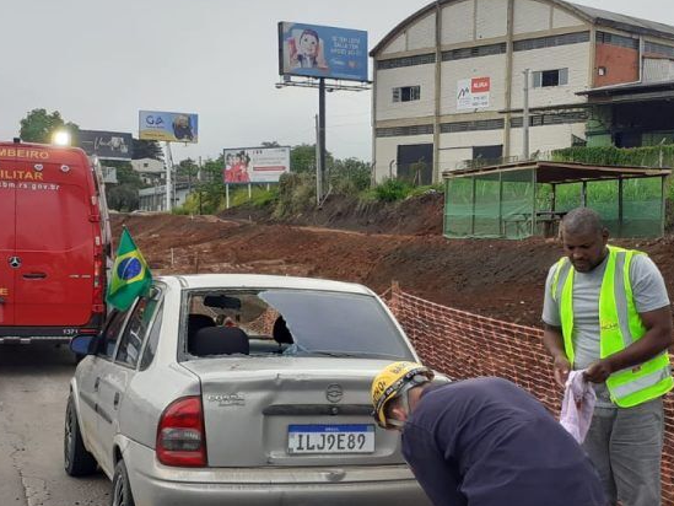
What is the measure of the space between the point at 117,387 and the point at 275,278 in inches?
43.1

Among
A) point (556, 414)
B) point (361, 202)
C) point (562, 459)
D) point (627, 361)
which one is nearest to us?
point (562, 459)

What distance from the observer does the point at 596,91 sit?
46.8m

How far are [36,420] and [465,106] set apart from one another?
50.8 meters

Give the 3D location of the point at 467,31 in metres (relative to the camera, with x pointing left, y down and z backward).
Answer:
(-7.18, -12.16, -58.74)

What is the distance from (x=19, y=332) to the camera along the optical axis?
11929 mm

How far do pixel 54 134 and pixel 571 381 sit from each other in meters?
9.87

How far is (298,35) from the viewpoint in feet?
189

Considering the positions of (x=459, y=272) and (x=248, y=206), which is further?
(x=248, y=206)

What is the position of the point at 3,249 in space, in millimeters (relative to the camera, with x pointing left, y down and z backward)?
(3672, -28, -11790)

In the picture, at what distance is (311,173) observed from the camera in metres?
54.2

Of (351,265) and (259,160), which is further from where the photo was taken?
(259,160)

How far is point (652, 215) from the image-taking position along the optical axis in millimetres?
23177

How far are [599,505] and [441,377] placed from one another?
102cm

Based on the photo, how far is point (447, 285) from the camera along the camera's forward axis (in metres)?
20.0

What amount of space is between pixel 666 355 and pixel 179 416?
218 centimetres

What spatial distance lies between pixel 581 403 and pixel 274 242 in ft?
99.8

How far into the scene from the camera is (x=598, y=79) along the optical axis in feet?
173

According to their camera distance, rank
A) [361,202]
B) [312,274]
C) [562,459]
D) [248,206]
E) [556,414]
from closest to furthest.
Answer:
[562,459]
[556,414]
[312,274]
[361,202]
[248,206]

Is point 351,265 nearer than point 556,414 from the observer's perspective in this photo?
No

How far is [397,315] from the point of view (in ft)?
32.4

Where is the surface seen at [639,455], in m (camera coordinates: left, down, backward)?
(-1.30, 0.87, -4.49)

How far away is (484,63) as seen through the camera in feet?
189
